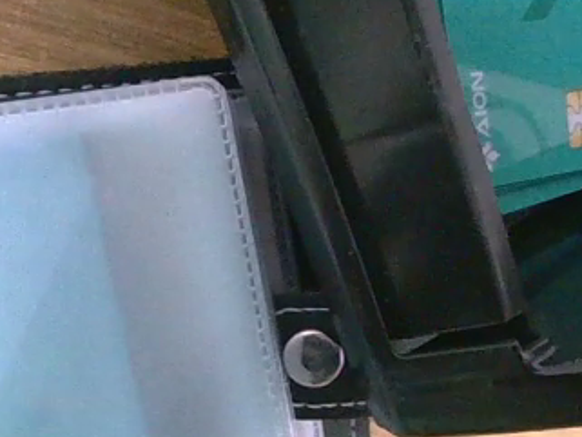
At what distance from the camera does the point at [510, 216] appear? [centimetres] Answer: roughly 14.0 centimeters
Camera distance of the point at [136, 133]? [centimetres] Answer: roughly 10.7 centimeters
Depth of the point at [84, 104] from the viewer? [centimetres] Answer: roughly 10.5 centimeters
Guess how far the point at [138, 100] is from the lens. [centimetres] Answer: roughly 10.7 centimeters
